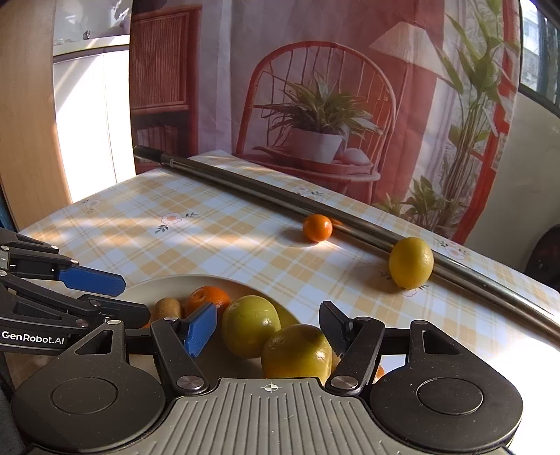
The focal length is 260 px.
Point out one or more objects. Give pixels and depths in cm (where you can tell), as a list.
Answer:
- wooden panel (28, 114)
- white cabinet (91, 114): 87.5 cm

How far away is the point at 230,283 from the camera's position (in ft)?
0.747

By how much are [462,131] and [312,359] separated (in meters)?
0.851

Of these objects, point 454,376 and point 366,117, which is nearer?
point 454,376

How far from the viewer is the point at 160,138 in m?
0.634

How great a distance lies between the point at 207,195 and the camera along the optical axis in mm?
418

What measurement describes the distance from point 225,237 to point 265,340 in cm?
18.3

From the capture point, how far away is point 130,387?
0.049 metres

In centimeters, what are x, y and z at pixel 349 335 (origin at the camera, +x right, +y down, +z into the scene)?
(3.3, 3.6, 9.7)

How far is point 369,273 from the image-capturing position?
0.967ft

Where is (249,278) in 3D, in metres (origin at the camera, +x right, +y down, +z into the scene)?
(-0.020, 0.035, 0.275)

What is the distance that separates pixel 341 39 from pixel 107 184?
1.203 metres

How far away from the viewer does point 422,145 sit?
0.642 meters

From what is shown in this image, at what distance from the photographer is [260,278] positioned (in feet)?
0.904

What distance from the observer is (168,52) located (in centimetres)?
49.3

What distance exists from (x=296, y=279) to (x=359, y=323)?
0.601 ft

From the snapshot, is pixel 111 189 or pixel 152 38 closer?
pixel 111 189

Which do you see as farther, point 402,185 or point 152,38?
point 402,185
